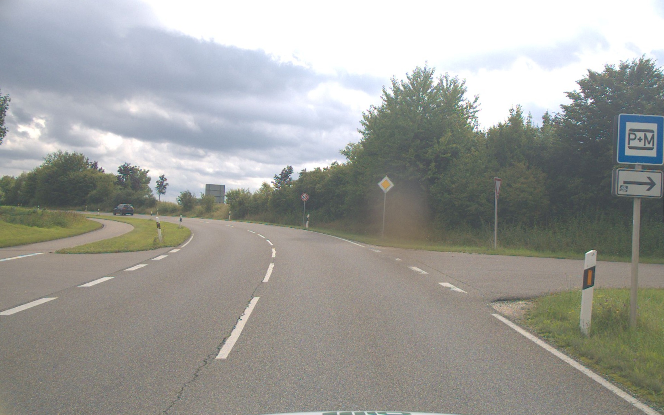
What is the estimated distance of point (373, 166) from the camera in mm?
31894

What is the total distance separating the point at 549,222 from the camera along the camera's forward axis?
26.3 meters

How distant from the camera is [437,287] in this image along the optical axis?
34.8 feet

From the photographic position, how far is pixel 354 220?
42.8 metres

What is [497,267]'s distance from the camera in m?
14.9

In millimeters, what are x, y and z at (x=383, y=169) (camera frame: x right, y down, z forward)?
(2780, -1944, 33441)

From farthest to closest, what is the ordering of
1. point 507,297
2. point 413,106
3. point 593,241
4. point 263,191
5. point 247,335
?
point 263,191, point 413,106, point 593,241, point 507,297, point 247,335

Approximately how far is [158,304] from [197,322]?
1.88 metres

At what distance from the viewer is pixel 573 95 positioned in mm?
27471

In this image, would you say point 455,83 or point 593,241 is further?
point 455,83

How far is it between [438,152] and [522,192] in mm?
6210

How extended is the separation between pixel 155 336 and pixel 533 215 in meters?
22.6

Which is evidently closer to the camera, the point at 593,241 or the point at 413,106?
the point at 593,241

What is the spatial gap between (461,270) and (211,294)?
6711mm

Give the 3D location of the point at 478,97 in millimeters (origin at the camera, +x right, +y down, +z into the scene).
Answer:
(8404, -6077, 33350)

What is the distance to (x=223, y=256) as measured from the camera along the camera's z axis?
18.0m

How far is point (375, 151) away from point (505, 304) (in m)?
23.2

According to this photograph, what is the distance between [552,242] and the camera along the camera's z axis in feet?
76.3

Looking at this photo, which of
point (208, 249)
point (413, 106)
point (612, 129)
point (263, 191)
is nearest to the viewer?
point (208, 249)

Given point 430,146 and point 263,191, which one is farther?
point 263,191

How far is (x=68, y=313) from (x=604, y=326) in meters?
7.34

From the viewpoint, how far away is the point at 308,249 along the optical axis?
2080 cm

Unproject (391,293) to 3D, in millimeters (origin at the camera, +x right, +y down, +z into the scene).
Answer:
(962, 1521, 9927)
